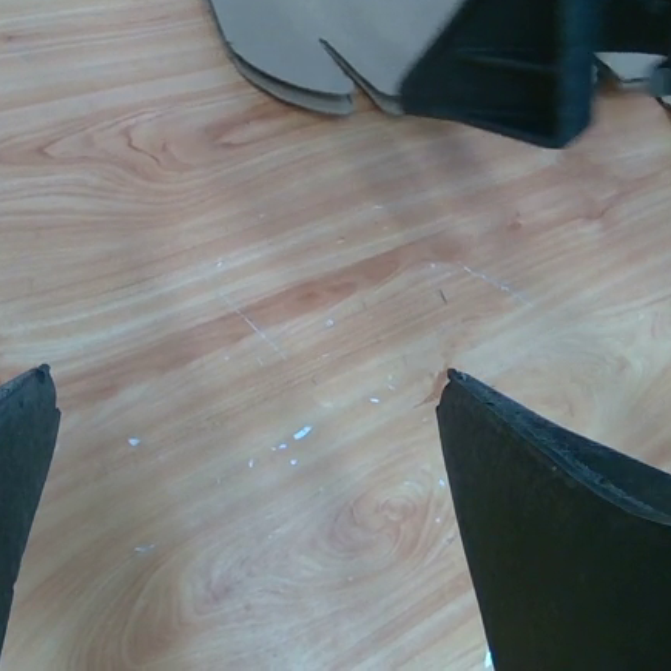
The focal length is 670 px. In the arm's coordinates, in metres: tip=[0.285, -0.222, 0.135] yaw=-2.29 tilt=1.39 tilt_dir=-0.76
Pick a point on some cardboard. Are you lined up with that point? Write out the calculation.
Cardboard: pixel (335, 0)
Spot straight below the gripper: (167, 498)
Error right in the image: about 0.078 m
Error up in the image: about 0.292 m
Image right, in the arm's axes = (cos(yaw), sin(yaw)) = (cos(-2.29), sin(-2.29)) = (-0.659, -0.752)
Image up, in the arm's axes = (-sin(yaw), cos(yaw)) = (0.752, -0.659)
Move = error right * image right + error up * image up = 0.078 * (-0.659, -0.752) + 0.292 * (0.752, -0.659) = (0.168, -0.251) m
Goal = tip + move = (0.285, -0.222) + (0.168, -0.251) = (0.453, -0.473) m
Length of the move = sqrt(0.168^2 + (-0.251)^2) = 0.302 m
Lined up (within 0.02 m)? 0.302 >= 0.02, so no
